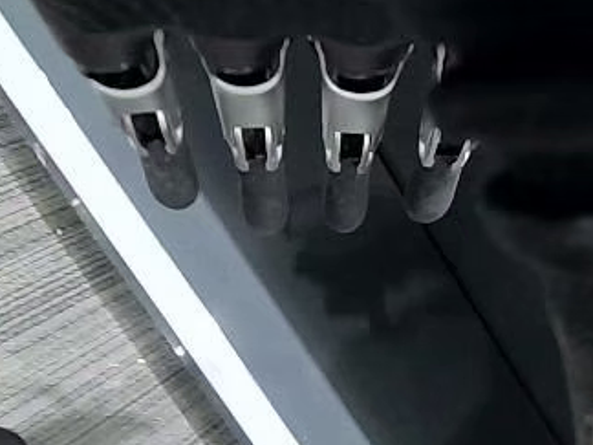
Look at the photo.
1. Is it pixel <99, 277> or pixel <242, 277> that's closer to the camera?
The nearer one is pixel <242, 277>.
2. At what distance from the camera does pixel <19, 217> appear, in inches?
22.0 inches or so.
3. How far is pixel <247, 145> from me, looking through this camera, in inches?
Close to 6.9 inches.
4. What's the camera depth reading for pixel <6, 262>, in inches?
Looks like 21.2 inches.
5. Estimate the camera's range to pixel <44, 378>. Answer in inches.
Looks like 20.3 inches.
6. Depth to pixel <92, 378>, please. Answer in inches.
Estimated at 20.8 inches.
